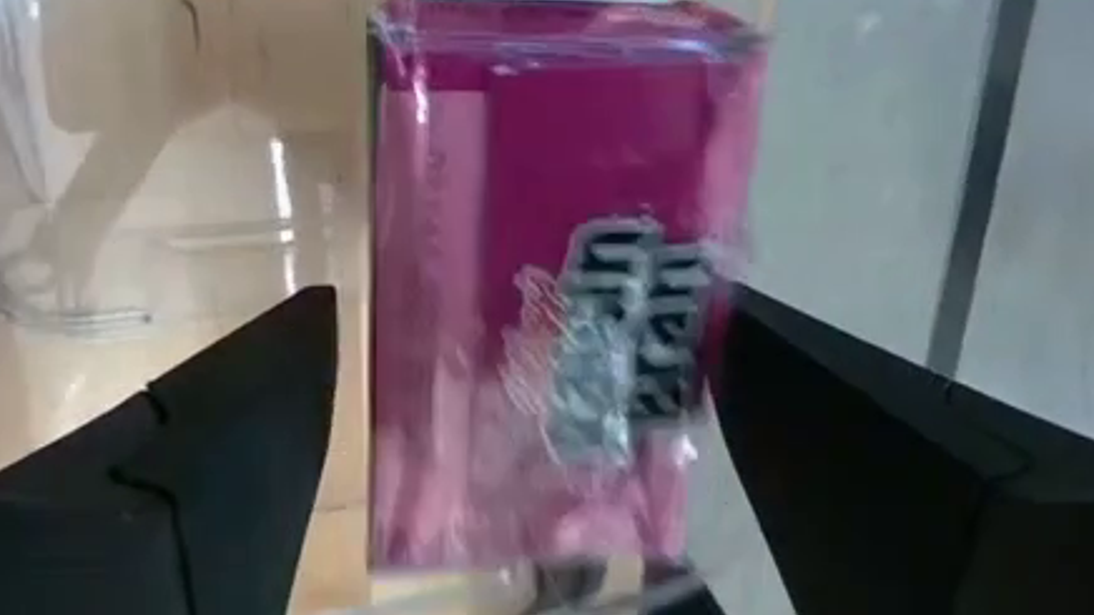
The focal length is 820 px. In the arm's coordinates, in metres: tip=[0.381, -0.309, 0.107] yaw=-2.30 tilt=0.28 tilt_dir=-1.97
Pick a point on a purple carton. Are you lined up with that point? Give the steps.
Purple carton: at (555, 294)
Going straight down, the gripper lands at: (541, 333)
Error right in the image ~ -0.004 m
Error up in the image ~ 0.012 m
Image right, in the arm's axes = (cos(yaw), sin(yaw)) = (cos(-2.30), sin(-2.30)) = (-0.666, -0.746)
Image up, in the arm's axes = (-sin(yaw), cos(yaw)) = (0.746, -0.666)
Move = error right * image right + error up * image up = -0.004 * (-0.666, -0.746) + 0.012 * (0.746, -0.666) = (0.012, -0.005) m
New position = tip + move = (0.381, -0.309) + (0.012, -0.005) = (0.393, -0.314) m
Length of the move = sqrt(0.012**2 + (-0.005)**2) = 0.013 m
Lined up (within 0.02 m)? 0.013 < 0.02, so yes
